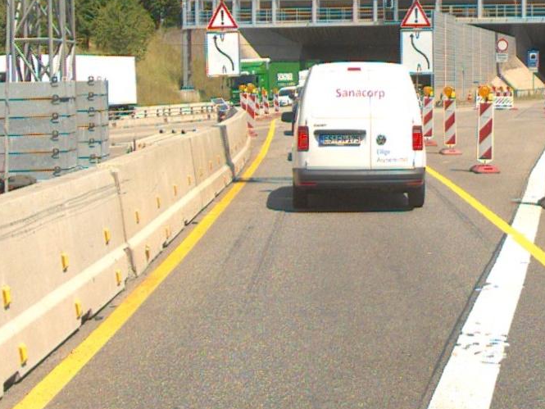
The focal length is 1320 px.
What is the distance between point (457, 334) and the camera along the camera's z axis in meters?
8.51

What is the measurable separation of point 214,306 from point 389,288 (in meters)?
1.39

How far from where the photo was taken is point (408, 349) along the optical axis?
26.0ft

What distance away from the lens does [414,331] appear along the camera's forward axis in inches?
332

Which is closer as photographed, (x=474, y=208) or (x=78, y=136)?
(x=474, y=208)

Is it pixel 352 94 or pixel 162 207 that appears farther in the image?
pixel 352 94

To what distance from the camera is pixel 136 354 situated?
8.05 metres

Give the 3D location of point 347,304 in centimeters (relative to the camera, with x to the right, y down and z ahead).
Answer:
(54, 68, 956)

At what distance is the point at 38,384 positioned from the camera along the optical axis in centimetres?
725

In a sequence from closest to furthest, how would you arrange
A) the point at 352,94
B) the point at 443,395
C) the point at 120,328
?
the point at 443,395, the point at 120,328, the point at 352,94

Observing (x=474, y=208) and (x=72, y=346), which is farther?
(x=474, y=208)

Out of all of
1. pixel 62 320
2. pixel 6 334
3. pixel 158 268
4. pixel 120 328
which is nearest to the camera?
pixel 6 334

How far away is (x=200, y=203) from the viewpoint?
1648 centimetres

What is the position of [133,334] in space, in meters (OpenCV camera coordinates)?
(-0.87, 0.77, 8.58)

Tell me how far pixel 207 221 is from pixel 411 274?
16.4ft

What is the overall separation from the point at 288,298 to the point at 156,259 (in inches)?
96.8

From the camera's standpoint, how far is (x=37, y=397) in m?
7.00

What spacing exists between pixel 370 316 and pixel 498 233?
5234 mm

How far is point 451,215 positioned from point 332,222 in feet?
5.21

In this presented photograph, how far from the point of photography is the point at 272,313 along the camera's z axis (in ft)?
31.0

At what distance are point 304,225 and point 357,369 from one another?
7691 mm

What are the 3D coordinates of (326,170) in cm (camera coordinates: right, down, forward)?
(67, -39, 1637)

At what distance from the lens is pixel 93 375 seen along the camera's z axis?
7.43 metres
